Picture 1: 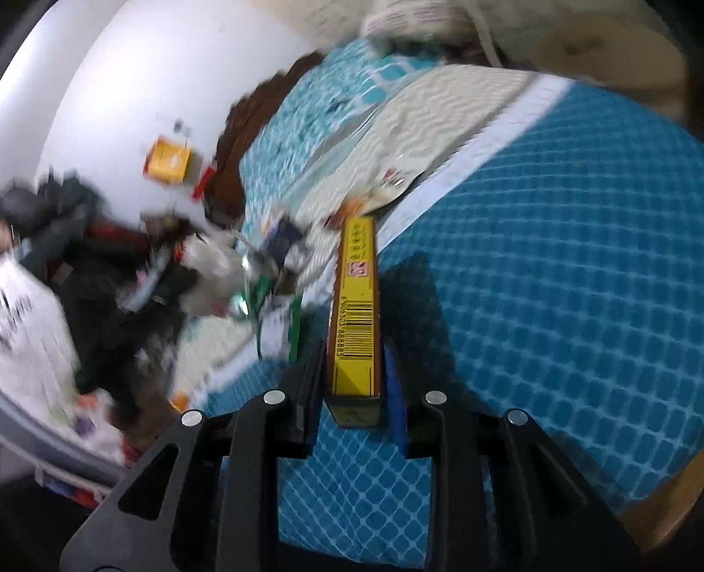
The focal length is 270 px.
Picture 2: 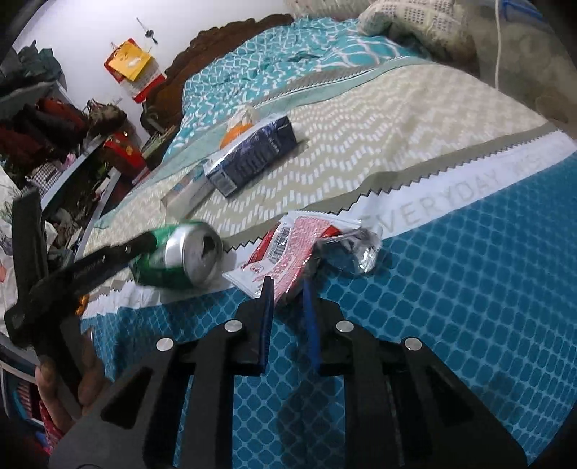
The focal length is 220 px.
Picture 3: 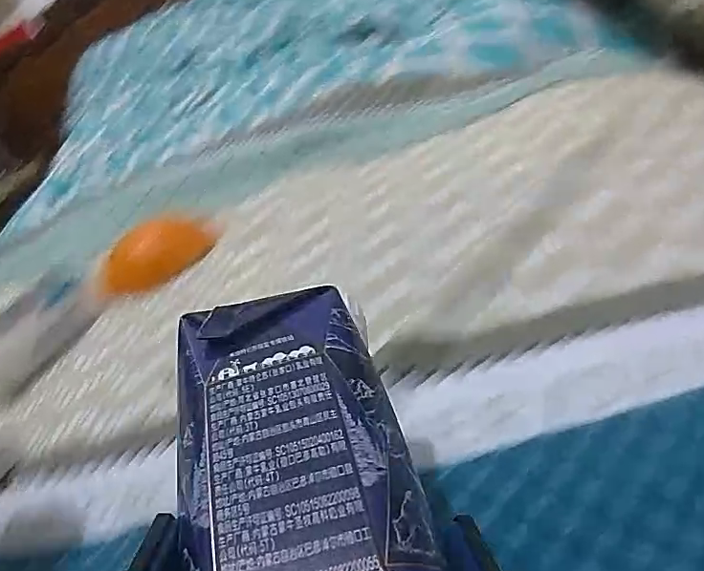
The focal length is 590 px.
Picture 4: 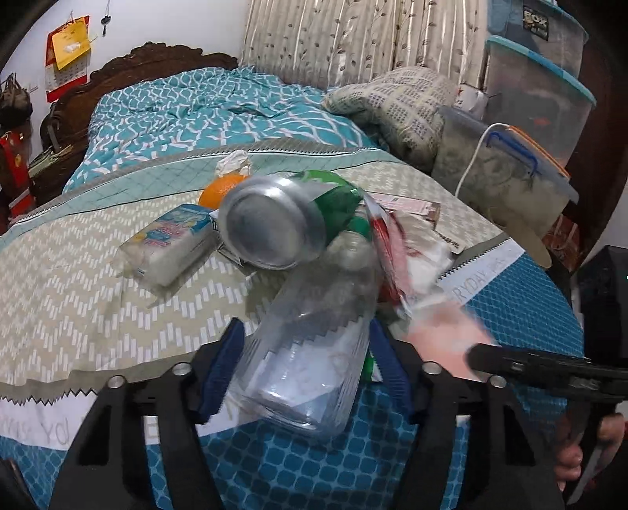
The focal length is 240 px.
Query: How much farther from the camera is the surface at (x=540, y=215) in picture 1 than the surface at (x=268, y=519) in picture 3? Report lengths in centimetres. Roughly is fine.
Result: 3cm
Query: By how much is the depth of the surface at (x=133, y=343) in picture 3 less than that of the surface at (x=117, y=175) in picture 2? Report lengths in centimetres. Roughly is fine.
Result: 114cm
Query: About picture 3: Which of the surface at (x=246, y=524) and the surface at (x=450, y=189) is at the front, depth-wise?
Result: the surface at (x=246, y=524)
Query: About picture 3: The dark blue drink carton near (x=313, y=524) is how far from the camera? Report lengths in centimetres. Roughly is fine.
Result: 9cm
